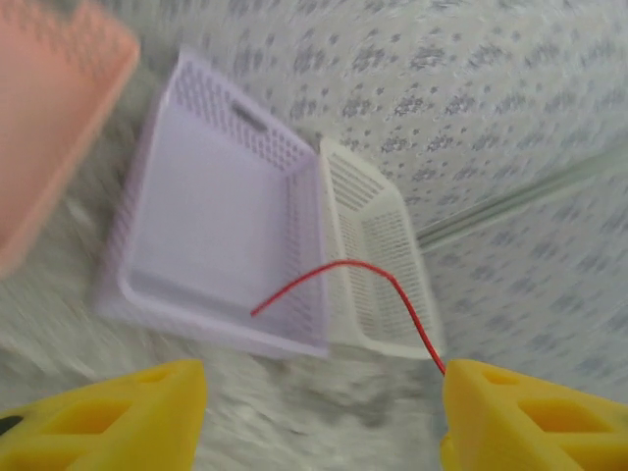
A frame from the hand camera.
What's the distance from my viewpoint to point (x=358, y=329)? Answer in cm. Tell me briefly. About 47.2 cm.
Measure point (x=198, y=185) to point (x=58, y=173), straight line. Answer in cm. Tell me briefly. About 21.5 cm.
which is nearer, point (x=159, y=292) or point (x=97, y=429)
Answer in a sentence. The nearer one is point (x=97, y=429).
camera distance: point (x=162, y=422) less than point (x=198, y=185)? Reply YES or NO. YES
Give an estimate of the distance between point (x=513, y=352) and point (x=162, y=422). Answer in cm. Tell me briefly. Straight line: 80.7 cm.
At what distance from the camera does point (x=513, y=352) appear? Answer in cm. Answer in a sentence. Its depth is about 74.1 cm.
